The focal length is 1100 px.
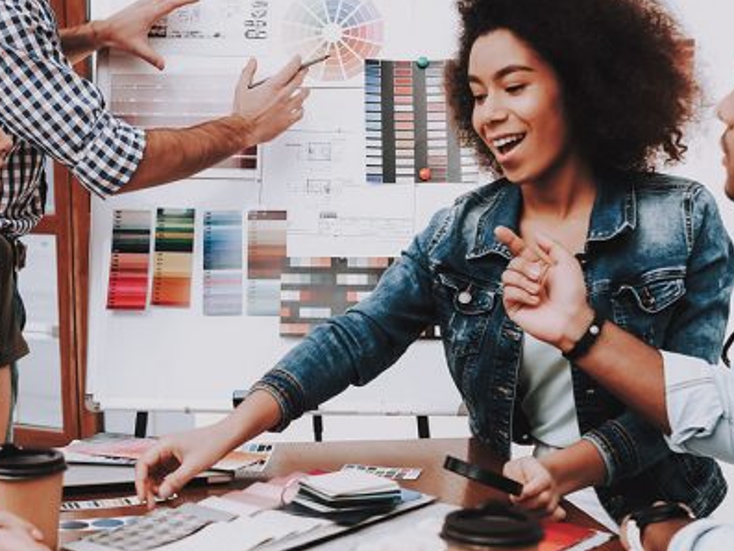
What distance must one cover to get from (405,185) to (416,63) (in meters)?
0.28

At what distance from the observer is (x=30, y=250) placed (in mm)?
3752

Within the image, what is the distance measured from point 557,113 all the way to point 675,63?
366mm

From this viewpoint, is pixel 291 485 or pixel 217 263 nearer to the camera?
pixel 291 485

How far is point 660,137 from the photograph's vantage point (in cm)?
219

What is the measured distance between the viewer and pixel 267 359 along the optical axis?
2357mm

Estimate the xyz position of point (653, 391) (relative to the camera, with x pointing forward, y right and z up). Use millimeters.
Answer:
(1712, 426, -174)

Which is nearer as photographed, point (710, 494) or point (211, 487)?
point (211, 487)

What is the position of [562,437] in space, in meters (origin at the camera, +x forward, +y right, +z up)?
(2.01, 0.34, -0.29)

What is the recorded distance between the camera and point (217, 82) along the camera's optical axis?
2427mm

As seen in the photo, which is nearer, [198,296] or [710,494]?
[710,494]

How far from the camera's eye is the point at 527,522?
0.99m

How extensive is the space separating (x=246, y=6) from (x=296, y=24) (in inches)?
4.8

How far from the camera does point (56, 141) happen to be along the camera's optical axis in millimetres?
2120

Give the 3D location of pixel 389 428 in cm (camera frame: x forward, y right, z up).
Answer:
(329, 6, -45)

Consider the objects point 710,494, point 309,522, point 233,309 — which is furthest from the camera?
point 233,309

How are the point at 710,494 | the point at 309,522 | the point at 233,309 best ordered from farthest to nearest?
the point at 233,309, the point at 710,494, the point at 309,522

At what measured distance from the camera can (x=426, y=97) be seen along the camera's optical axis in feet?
8.06

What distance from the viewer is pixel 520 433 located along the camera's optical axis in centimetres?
208

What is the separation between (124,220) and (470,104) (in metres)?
0.79

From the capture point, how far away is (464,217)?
212 centimetres

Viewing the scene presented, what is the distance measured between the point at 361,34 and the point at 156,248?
66 cm

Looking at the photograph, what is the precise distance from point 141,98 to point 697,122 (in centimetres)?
121
